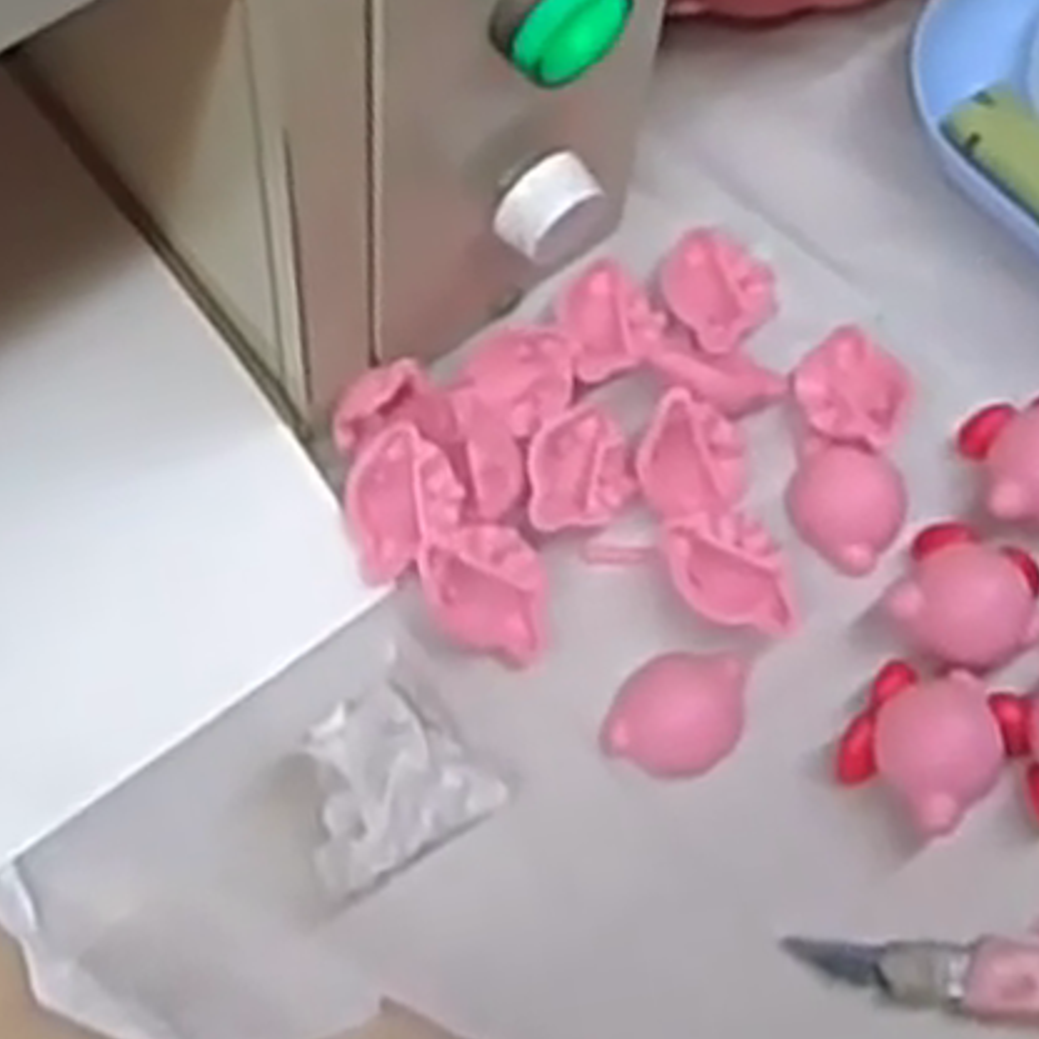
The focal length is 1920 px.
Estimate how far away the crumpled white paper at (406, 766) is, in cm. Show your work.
Endpoints: (319, 881), (464, 745)
True size ≈ 4.6 cm
Apparent size = √((464 - 319)² + (881 - 745)²) = 199 px
Distance from the camera = focal length · true size / apparent size = 1920 · 4.6 / 199 = 44.4 cm
